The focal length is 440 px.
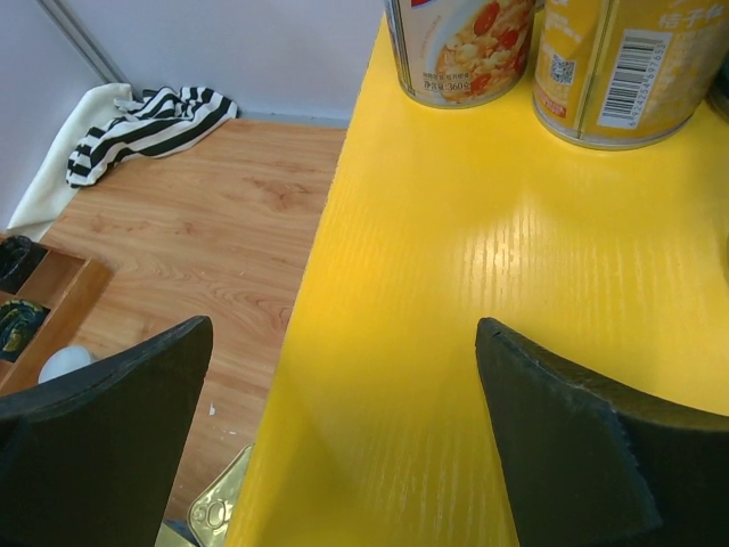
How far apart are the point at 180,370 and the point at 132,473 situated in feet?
0.104

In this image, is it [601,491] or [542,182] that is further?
[542,182]

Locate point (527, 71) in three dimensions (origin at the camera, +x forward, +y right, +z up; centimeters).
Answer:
(20.8, 7.9, 9.4)

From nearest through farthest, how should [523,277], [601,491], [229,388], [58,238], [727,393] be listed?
1. [601,491]
2. [727,393]
3. [523,277]
4. [229,388]
5. [58,238]

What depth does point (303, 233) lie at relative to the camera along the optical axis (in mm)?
646

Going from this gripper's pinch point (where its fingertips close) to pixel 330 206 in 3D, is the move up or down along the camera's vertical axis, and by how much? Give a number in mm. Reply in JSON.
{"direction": "up", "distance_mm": 48}

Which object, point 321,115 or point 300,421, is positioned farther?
point 321,115

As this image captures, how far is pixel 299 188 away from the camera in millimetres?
692

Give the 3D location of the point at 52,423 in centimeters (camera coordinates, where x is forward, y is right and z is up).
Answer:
(7.4, -5.2, -2.6)

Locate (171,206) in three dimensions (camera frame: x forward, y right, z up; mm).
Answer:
(738, -318, 107)

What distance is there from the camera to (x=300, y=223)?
65.6cm

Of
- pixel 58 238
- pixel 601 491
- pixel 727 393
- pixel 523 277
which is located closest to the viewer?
pixel 601 491

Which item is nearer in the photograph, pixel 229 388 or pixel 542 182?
pixel 542 182

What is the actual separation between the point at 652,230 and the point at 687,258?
1.5cm

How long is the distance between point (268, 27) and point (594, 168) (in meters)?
0.625

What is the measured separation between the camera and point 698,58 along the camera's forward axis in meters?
0.144

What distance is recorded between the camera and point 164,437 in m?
0.115

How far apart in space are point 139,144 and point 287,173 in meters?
0.289

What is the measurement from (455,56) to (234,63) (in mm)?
671

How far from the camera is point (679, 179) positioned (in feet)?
0.544

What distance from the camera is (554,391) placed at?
91mm

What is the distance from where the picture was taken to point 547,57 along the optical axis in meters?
0.169

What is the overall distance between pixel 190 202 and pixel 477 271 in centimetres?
66.3

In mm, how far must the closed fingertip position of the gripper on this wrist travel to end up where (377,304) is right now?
24

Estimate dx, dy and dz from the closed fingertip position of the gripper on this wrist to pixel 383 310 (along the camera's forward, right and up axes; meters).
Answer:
(0.018, 0.015, 0.005)

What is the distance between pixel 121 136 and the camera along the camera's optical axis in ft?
2.514

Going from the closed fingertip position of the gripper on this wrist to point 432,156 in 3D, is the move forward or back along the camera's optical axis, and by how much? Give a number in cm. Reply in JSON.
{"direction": "forward", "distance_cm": 5.0}
